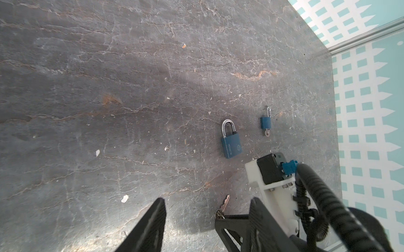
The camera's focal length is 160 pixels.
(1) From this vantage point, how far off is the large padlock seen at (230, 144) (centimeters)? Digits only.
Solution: 27.6
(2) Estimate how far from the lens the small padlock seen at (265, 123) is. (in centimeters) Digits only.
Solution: 34.9
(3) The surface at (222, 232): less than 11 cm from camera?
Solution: No
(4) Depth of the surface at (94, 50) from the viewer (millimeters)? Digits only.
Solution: 186
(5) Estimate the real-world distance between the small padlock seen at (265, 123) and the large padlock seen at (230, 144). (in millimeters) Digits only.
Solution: 123
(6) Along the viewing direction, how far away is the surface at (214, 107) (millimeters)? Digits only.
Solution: 281
